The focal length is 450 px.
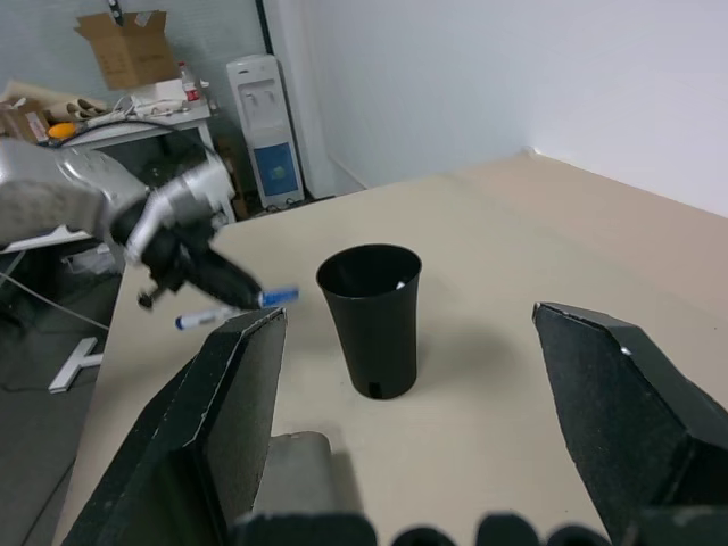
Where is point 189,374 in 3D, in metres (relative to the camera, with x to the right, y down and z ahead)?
(-0.026, 0.015, 0.070)

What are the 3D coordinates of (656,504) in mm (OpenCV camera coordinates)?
(43, 33, 64)

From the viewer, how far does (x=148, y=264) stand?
370mm

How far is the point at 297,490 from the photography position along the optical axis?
276 mm

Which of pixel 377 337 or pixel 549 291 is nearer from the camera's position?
pixel 377 337

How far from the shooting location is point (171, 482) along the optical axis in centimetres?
5.9

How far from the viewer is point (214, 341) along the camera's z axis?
0.251 feet

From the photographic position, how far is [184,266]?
369mm

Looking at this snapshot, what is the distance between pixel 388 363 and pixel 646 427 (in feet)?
0.937

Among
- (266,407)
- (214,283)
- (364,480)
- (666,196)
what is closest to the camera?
(266,407)

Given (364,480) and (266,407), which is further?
(364,480)

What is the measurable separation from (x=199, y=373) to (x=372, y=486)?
26.7 cm

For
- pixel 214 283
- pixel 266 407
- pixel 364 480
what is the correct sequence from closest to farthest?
1. pixel 266 407
2. pixel 364 480
3. pixel 214 283

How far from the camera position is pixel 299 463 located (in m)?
0.292

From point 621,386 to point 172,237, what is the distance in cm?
35.7

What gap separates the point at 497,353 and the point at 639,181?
45.0 cm

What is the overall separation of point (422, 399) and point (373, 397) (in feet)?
0.130

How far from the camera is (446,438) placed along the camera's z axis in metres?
0.325

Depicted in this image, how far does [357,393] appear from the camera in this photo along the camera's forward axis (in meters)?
0.378

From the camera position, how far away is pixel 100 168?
1.242ft

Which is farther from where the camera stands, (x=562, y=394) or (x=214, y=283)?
(x=214, y=283)

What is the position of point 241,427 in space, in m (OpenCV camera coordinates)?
(-0.019, 0.024, 0.073)

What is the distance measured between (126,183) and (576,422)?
1.312ft
